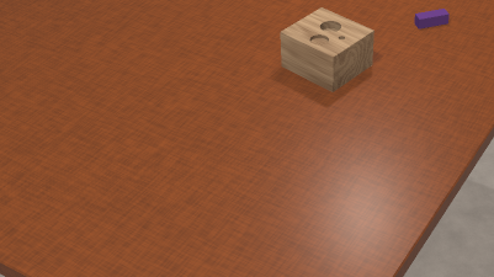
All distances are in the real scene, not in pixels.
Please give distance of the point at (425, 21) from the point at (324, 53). ~23 cm
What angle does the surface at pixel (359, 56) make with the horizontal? ~90 degrees
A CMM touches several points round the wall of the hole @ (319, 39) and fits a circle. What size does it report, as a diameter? ~3 cm
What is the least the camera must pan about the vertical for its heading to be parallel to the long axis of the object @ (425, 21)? ~79 degrees
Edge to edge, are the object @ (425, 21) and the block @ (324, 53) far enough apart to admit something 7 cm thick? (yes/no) yes
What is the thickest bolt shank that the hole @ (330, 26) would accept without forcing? ~3 cm
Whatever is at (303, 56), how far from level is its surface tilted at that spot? ~90 degrees
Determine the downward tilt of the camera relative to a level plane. ~39 degrees
